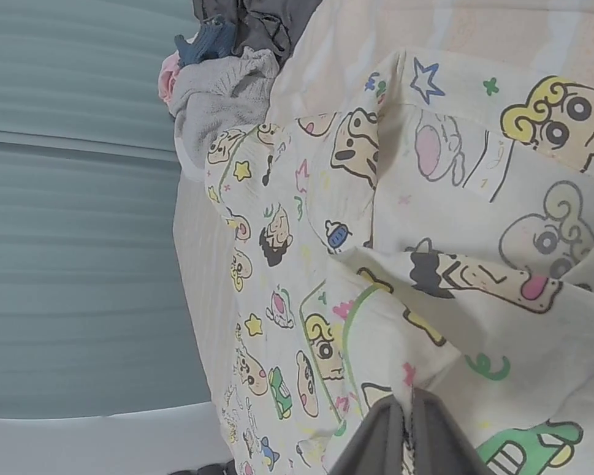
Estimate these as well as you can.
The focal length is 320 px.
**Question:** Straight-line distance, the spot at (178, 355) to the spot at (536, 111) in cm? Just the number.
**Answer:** 222.5

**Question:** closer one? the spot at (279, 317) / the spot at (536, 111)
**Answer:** spot at (536, 111)

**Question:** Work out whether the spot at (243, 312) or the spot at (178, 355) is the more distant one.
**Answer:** spot at (178, 355)

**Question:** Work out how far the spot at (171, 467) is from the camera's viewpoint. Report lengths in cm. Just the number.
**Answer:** 164.8

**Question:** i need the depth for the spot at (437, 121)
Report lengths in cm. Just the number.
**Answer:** 14.6

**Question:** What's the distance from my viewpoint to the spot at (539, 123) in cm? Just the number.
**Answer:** 9.1

